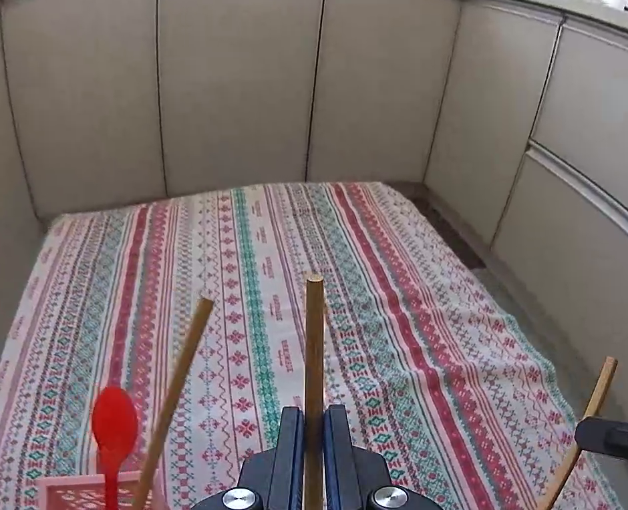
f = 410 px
Of the chopstick at (173, 398) and the patterned tablecloth at (380, 311), nearest the camera position is the chopstick.
The surface at (127, 167) appears at a camera distance of 1017 mm.
The camera sees the surface at (10, 370) at a depth of 337 mm.
The direct distance between the red spoon at (115, 438) and the patterned tablecloth at (380, 311) works out to 341 mm.
When the surface at (299, 441) and the red spoon at (115, 438) are compared by distance to the camera, the closer is the surface at (299, 441).
The depth of the surface at (382, 364) is 407 mm.
